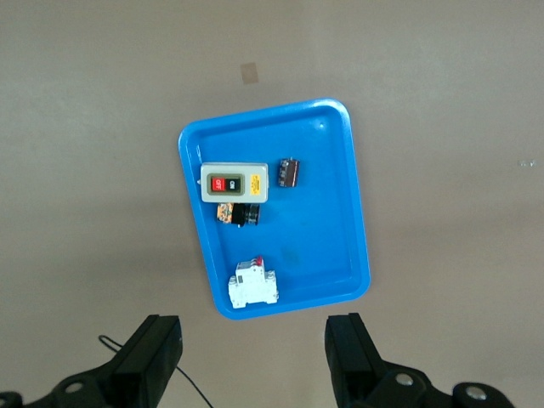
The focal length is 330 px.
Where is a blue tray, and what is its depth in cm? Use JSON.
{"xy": [308, 238], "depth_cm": 56.1}
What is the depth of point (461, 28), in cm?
49.5
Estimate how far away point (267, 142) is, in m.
0.53
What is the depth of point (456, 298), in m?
0.59
